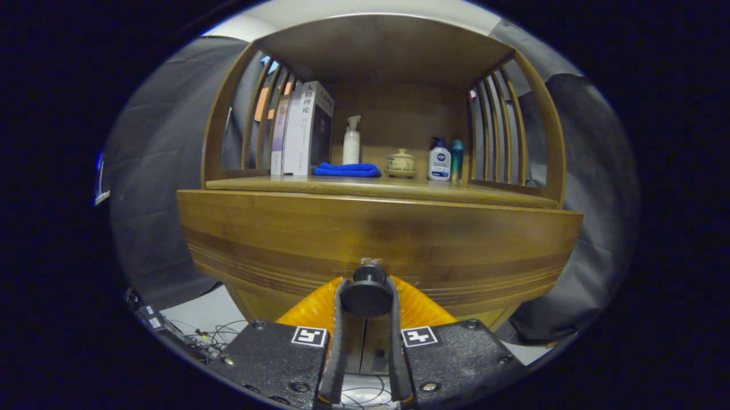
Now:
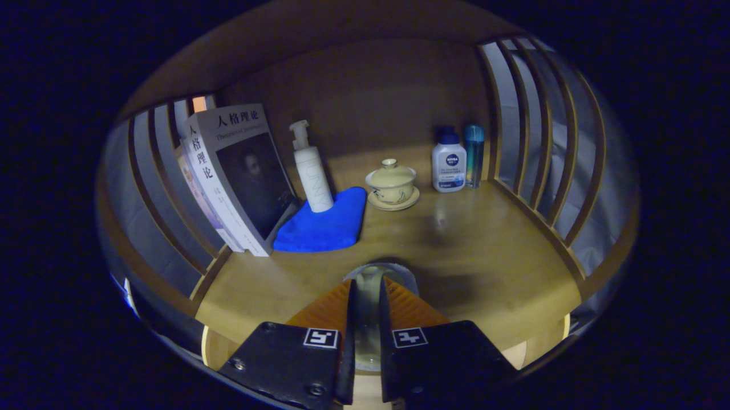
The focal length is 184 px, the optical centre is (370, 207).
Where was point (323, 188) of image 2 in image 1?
[357, 156]
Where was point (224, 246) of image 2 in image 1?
[268, 166]
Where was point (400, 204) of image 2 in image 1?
[405, 171]
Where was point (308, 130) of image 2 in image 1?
[358, 123]
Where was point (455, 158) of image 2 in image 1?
[443, 156]
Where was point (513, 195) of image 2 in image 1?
[482, 180]
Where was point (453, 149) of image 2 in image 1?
[442, 150]
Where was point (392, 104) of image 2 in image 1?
[410, 122]
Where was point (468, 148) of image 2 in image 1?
[453, 154]
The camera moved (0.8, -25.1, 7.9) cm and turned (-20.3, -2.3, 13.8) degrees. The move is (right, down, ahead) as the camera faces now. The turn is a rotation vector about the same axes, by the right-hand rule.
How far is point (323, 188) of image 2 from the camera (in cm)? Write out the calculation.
Match in image 1: (357, 156)
Lens distortion: too large to triangulate
Estimated depth ≈ 30.3 cm
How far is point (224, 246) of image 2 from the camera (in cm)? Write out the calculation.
Match in image 1: (268, 166)
Lens distortion: too large to triangulate
Estimated depth ≈ 24.9 cm
